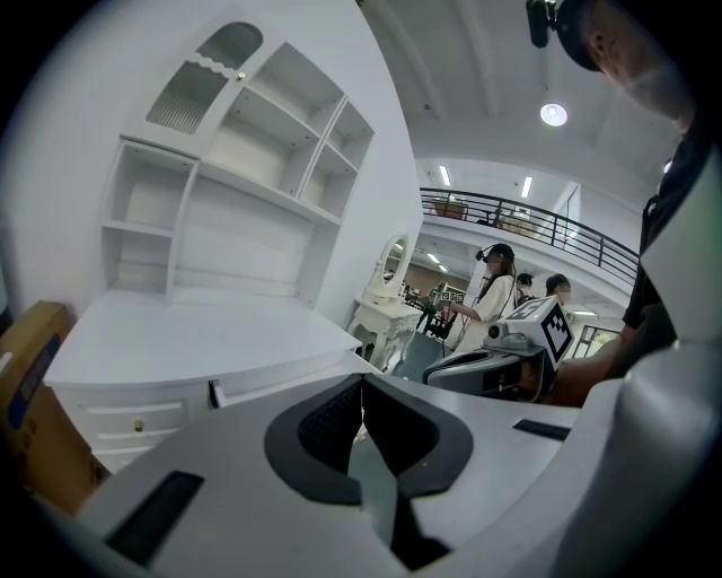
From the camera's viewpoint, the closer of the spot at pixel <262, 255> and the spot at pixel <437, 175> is the spot at pixel <262, 255>.
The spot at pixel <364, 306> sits 5ft from the camera.
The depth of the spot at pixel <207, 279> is 2ft.
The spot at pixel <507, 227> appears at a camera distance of 10ft.
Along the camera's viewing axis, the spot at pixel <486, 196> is 11ft out.
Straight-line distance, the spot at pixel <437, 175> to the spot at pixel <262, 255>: 20ft.
